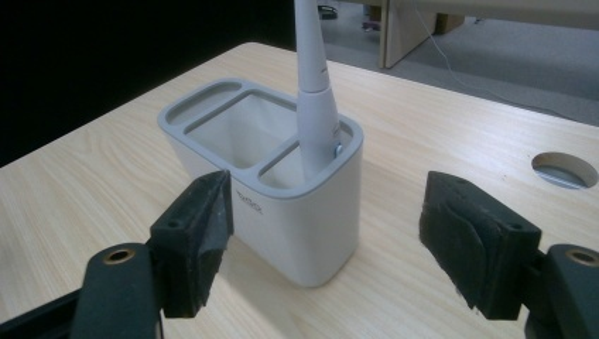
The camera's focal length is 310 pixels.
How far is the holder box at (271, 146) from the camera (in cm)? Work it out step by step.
Real size: about 17.4 cm
Opposite edges: (221, 81), (352, 252)
Size in pixels = sqrt((352 - 221)^2 + (252 - 81)^2) = 215 px
Depth = focal length * real size / size in pixels = 310 * 17.4 / 215 = 25.1 cm
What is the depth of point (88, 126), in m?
0.457
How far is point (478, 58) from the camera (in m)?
1.788
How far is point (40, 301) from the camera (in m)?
0.256
